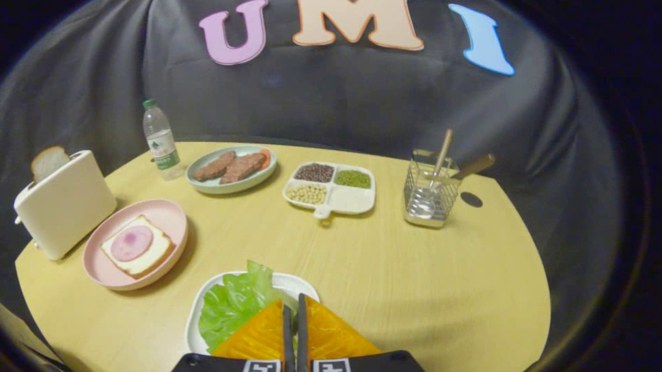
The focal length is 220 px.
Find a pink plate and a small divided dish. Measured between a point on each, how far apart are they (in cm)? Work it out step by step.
Pink plate: pixel (163, 211), depth ≈ 36.5 cm
Small divided dish: pixel (348, 200), depth ≈ 37.2 cm
Offset in the image plane ≈ 33.7 cm
Depth offset = 37.2 - 36.5 = 0.7 cm
Straight-line distance = √(offset in the image plane² + depth offset²) = √(33.7² + 0.7²) = 33.7 cm
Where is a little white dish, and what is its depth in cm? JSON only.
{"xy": [287, 283], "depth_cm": 25.2}
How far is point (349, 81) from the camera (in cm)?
52.5
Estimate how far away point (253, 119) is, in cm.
72.3
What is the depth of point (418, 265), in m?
0.265
